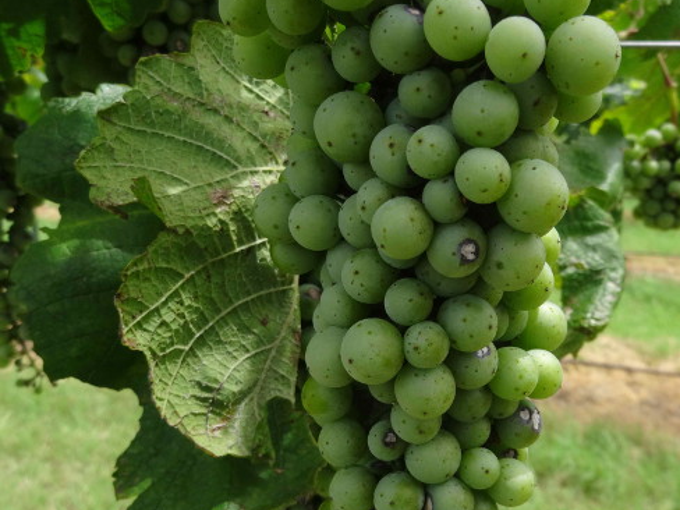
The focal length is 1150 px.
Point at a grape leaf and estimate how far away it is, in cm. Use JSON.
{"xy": [77, 254], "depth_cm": 26.6}
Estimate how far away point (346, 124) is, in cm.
20.3
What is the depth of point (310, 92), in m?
0.210
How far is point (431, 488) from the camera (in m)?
0.214
